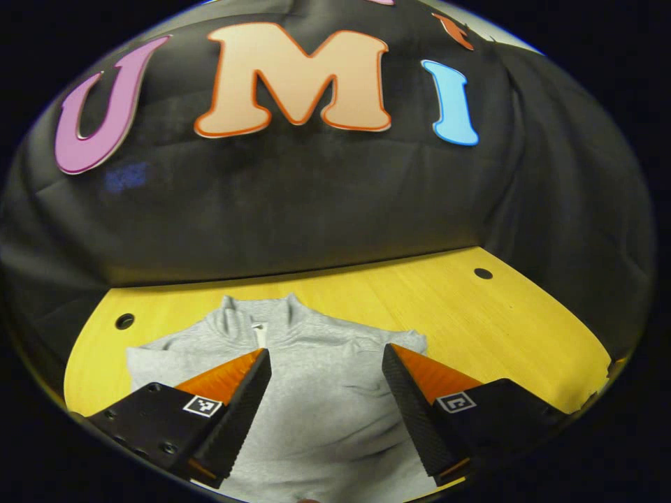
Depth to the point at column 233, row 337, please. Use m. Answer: ~0.271 metres
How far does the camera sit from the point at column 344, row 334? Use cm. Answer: ~29.1 centimetres
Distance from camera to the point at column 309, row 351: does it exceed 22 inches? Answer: no
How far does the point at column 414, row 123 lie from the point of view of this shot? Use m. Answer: ~0.354 metres
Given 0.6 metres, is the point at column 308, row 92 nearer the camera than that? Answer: yes
